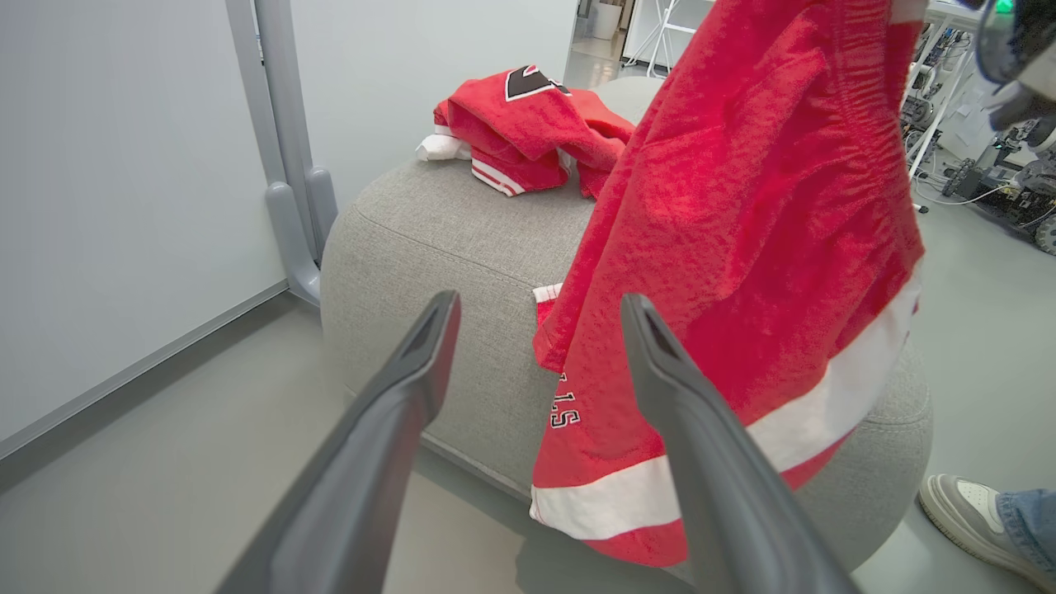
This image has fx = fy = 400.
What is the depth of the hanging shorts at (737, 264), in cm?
19.1
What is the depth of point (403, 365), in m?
0.09
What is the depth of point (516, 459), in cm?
39.4
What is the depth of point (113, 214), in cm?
43.0
